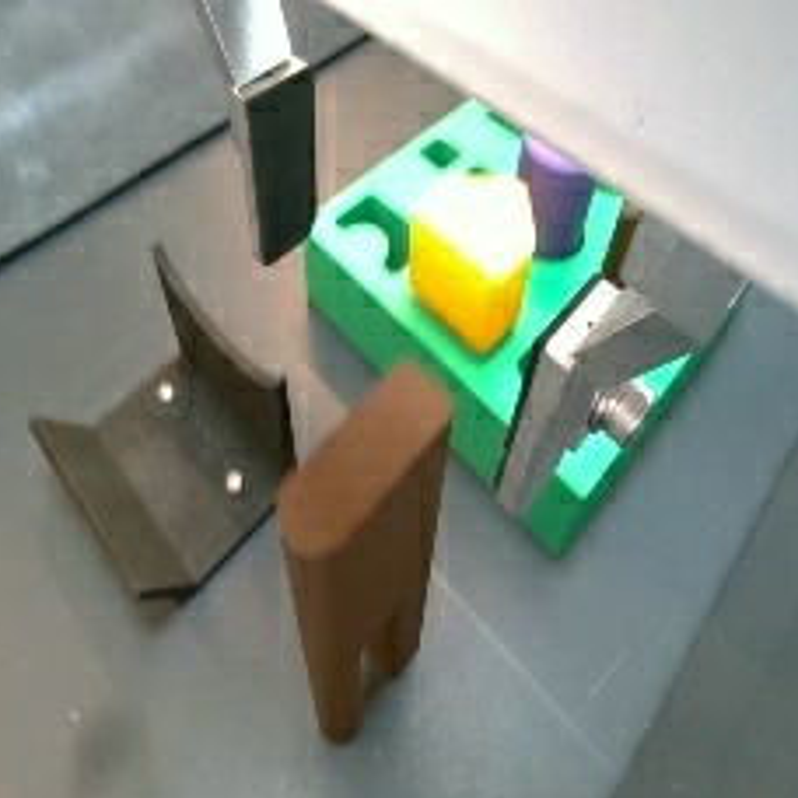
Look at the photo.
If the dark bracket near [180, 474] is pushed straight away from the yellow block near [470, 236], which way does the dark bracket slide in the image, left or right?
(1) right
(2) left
(2) left
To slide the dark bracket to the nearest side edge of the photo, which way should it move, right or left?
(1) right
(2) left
(2) left
